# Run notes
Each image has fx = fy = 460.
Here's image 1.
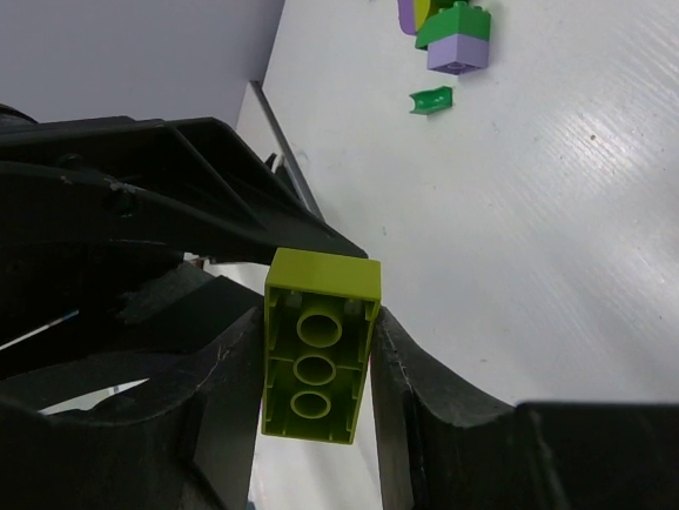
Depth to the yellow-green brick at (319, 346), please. About 5.3 in.
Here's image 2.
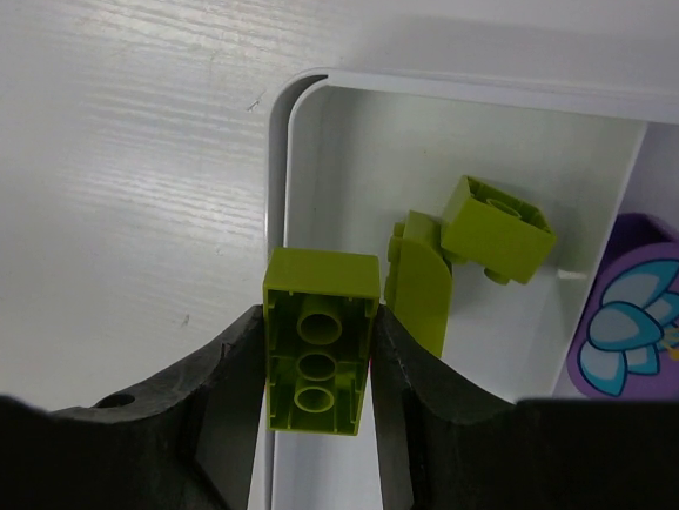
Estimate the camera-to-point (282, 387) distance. About 5.9 in.
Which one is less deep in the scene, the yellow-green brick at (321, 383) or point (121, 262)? The yellow-green brick at (321, 383).
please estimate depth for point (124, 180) About 8.3 in.
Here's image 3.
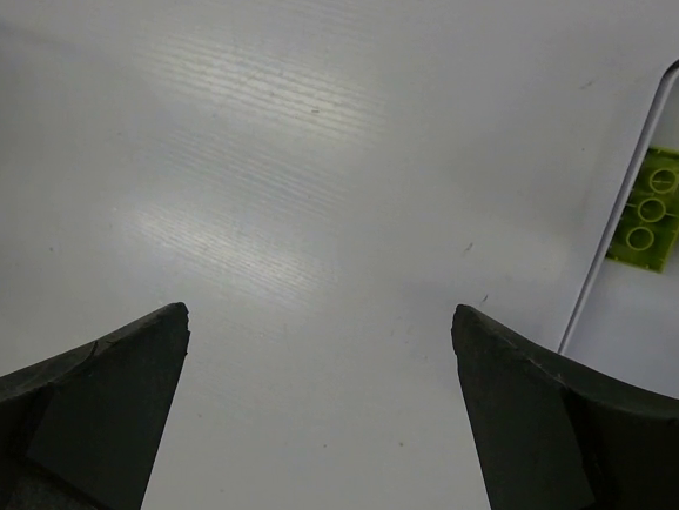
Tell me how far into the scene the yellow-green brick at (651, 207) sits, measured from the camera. About 9.9 in.
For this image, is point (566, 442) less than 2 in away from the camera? No.
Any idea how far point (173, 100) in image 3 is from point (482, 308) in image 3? About 10.1 in.
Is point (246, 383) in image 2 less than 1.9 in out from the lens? No.
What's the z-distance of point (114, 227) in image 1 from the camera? About 4.8 in.
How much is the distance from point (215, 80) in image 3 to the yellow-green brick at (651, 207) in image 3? About 11.0 in.
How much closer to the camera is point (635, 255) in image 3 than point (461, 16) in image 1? 2.7 in.
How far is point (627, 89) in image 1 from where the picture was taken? About 10.1 in.
